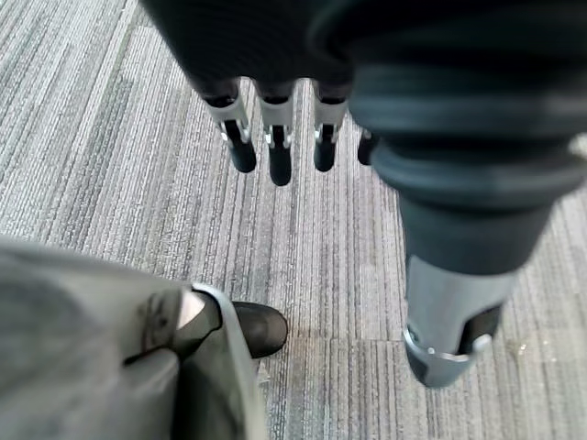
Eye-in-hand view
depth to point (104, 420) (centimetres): 6.9
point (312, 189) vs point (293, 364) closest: point (293, 364)
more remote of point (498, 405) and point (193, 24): point (498, 405)
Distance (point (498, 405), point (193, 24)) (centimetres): 57.0
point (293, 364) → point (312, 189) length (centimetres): 25.7
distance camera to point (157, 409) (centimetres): 8.7
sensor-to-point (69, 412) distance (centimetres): 6.2
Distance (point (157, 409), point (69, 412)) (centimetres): 3.0
